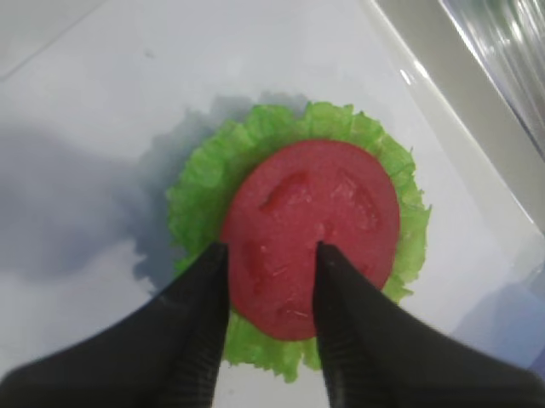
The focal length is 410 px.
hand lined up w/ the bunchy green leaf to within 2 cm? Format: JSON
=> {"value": false}
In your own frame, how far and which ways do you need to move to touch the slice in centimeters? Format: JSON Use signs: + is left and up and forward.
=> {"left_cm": -1.7, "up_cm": 2.1, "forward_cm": 3.8}
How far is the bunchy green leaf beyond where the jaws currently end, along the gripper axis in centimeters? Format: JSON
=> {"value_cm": 4.6}
